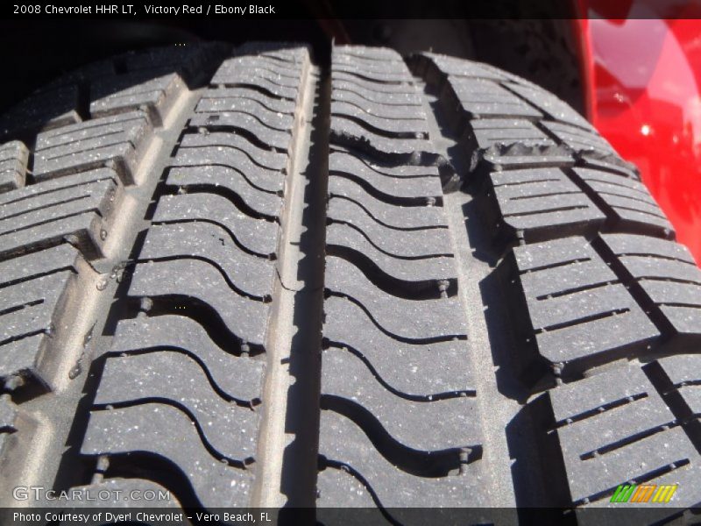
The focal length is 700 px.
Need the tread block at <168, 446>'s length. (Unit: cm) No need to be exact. about 3 centimetres
